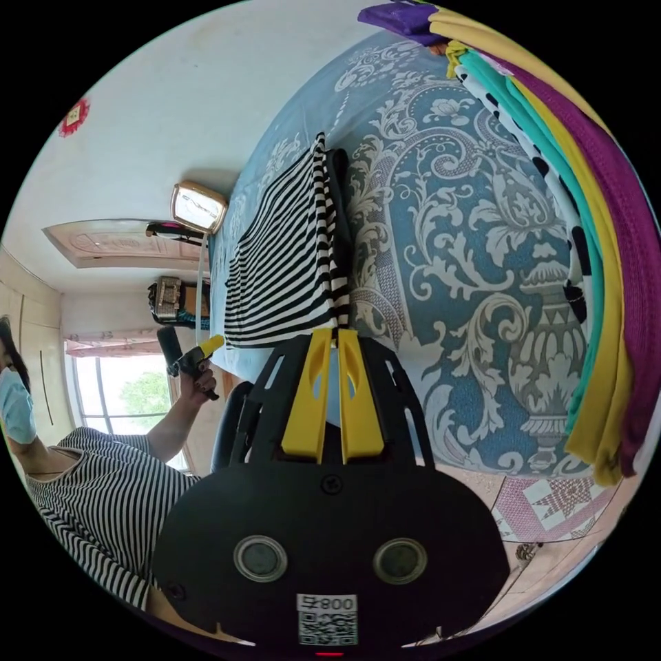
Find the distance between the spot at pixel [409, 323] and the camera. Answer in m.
approx. 0.158 m
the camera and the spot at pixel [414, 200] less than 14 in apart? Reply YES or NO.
YES
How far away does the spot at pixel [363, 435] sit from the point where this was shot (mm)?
approx. 64 mm
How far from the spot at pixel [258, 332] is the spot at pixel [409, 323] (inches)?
approx. 14.3 in
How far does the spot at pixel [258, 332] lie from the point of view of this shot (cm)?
approx. 43.0 cm
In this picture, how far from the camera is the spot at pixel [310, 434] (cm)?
approx. 6.3 cm
